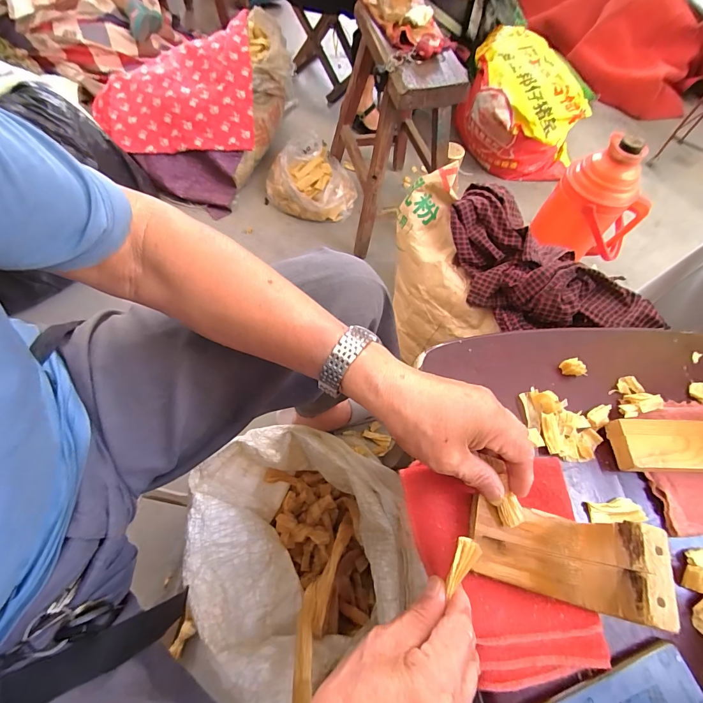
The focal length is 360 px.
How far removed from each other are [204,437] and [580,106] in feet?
4.235

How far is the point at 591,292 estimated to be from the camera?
0.608 m

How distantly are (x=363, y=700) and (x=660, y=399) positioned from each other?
0.379 meters

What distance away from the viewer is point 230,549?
48.3cm

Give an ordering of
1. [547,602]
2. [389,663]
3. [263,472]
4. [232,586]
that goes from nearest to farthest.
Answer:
[389,663] → [547,602] → [232,586] → [263,472]

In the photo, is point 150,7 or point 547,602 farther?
point 150,7

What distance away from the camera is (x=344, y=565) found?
578mm

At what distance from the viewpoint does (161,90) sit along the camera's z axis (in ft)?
3.160

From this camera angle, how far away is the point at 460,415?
0.254 metres

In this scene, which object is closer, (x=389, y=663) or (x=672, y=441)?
(x=389, y=663)

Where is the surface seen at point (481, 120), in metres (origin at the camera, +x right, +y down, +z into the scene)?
(0.398, -0.704, 1.097)

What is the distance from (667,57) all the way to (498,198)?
167.8 centimetres

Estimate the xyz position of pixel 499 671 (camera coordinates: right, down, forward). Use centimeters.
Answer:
(11.0, 23.8, 26.7)

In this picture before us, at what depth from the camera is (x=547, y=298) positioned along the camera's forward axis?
1.925 ft

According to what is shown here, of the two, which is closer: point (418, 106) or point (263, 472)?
point (263, 472)

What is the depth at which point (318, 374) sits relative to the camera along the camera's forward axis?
277mm

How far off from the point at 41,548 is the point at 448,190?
0.716 m

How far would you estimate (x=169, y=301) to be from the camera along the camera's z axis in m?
0.277

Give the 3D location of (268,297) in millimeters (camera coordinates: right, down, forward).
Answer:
(-62, -41, 270)

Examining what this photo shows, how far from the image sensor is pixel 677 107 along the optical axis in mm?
1399

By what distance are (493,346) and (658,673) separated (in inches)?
11.34

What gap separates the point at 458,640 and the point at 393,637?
40mm

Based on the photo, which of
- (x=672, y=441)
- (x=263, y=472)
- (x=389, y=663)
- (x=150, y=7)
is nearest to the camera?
(x=389, y=663)
